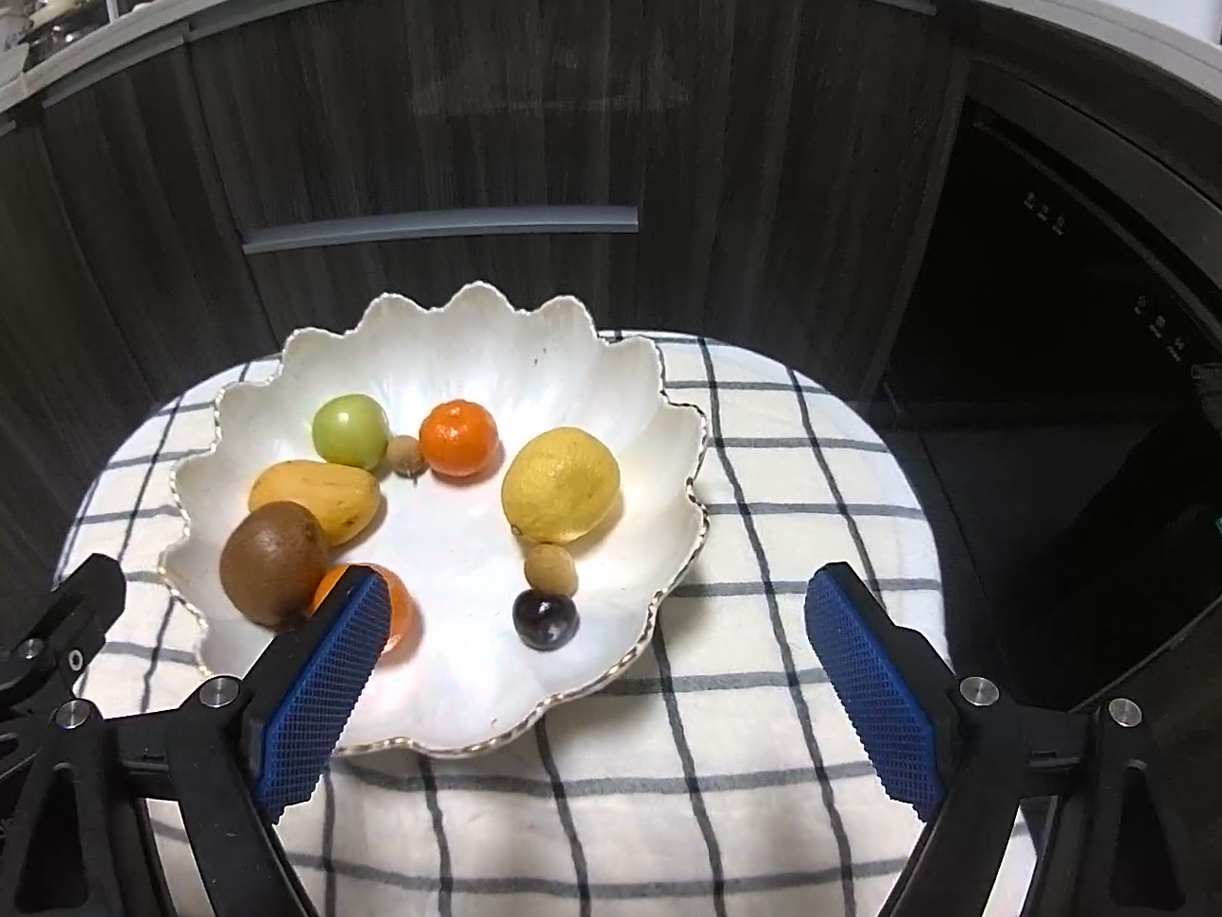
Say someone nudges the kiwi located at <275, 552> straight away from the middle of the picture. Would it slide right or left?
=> left
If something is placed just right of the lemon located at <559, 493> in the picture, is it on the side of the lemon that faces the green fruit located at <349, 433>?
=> no
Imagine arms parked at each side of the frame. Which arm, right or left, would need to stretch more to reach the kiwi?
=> right
